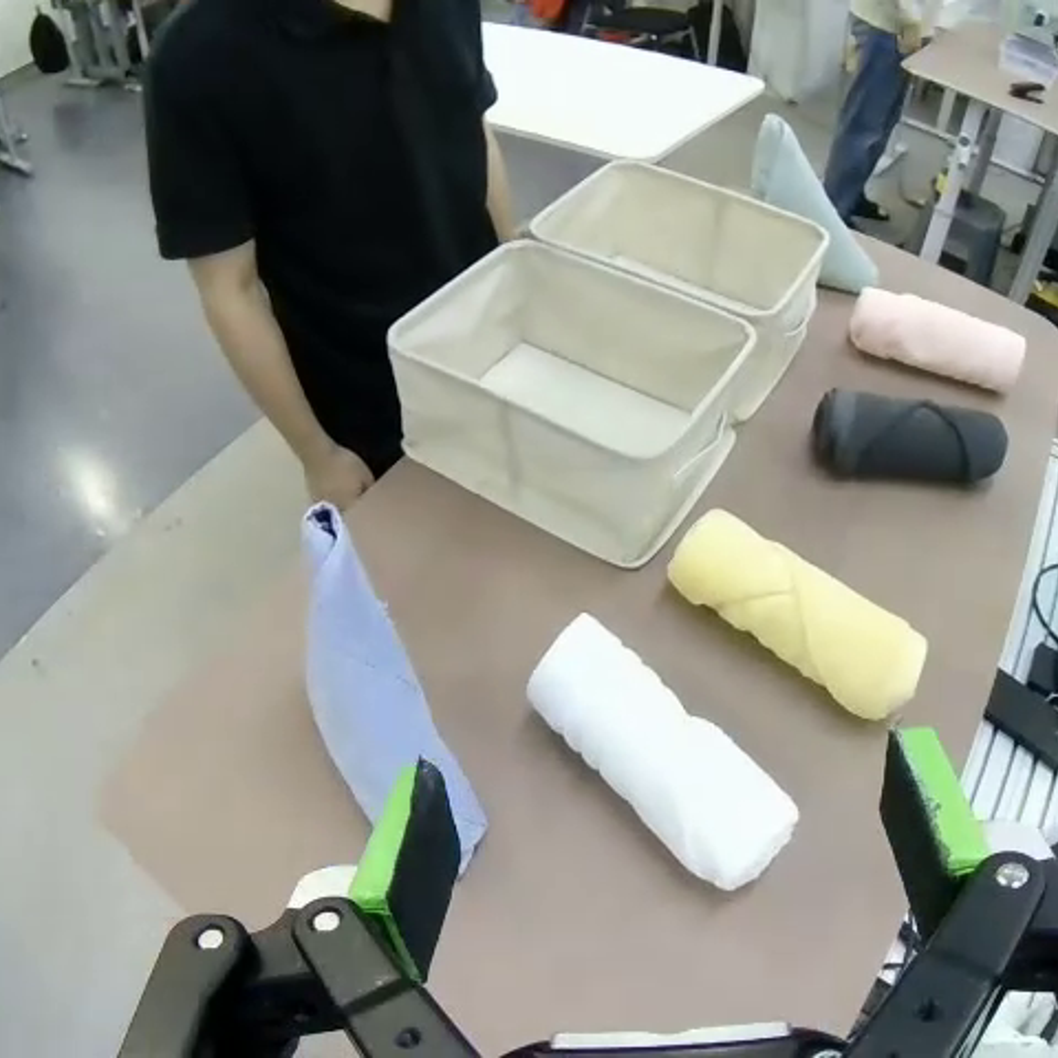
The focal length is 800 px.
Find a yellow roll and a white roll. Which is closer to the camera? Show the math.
Yellow roll: at (847, 644), depth: about 59.5 cm
White roll: at (702, 794), depth: about 51.3 cm
Compare the depths: 51.3 < 59.5
Closer to the camera: white roll
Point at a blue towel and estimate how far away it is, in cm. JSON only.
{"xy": [362, 688], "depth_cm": 49.4}
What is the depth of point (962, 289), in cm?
103.5
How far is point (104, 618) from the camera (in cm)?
162.2
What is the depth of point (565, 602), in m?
0.685
